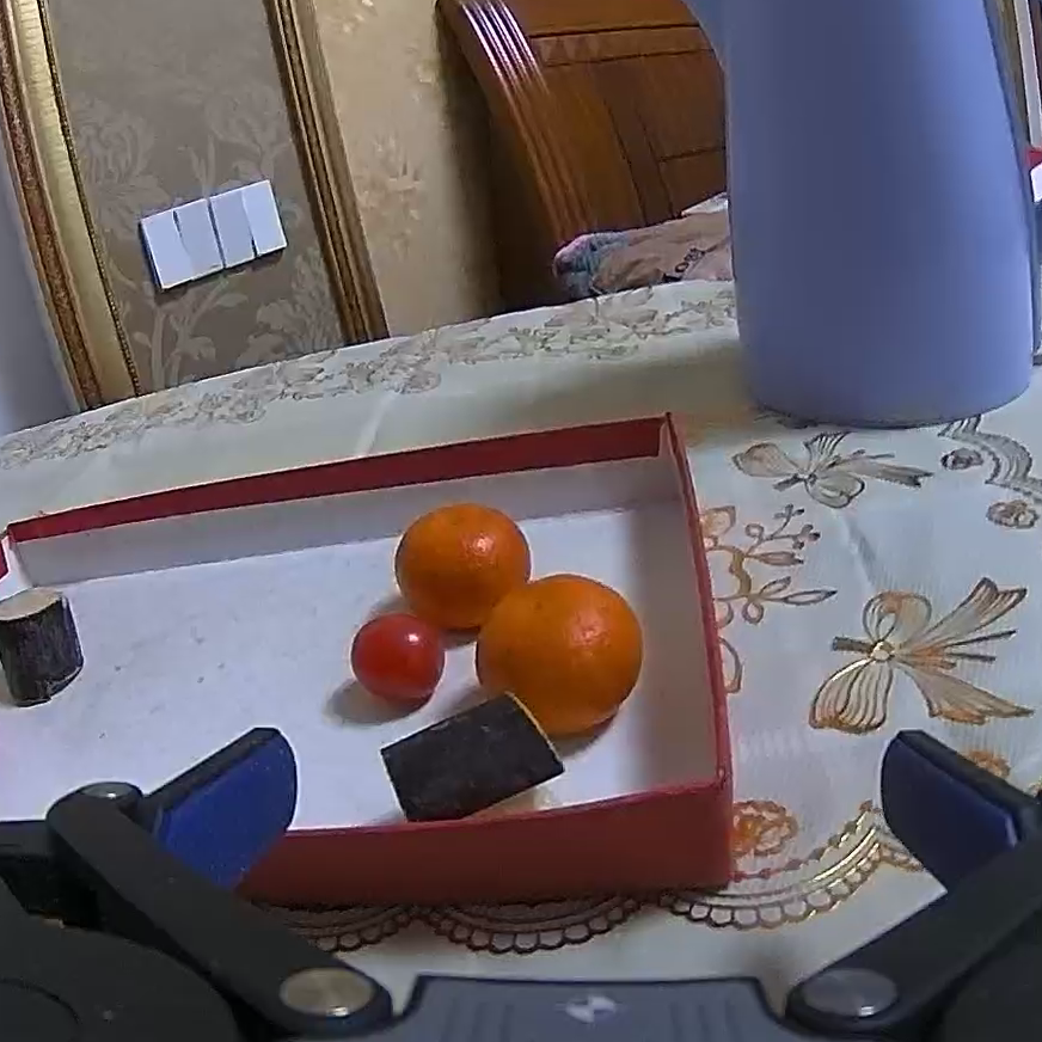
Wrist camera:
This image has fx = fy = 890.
**Question:** In a mirrored copy of this image, which would be further left, the red cherry tomato seen at column 397, row 655 or the lilac jug? Format: JSON
**Answer:** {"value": "the lilac jug"}

**Question:** To line the lilac jug up vertically with the red cherry tomato seen at column 397, row 655 in the picture, must the lilac jug slide to the left? Format: JSON
**Answer:** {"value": "yes"}

**Question:** Centered and lined up on top of the lilac jug, would the red cherry tomato seen at column 397, row 655 extend past both ends of it? Format: JSON
**Answer:** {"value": "no"}

**Question:** If the left arm grips the lilac jug across its width and the right arm grips the red cherry tomato seen at column 397, row 655 the same way, which arm's gripper is open wider, right arm or left arm? Format: JSON
**Answer:** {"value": "left arm"}

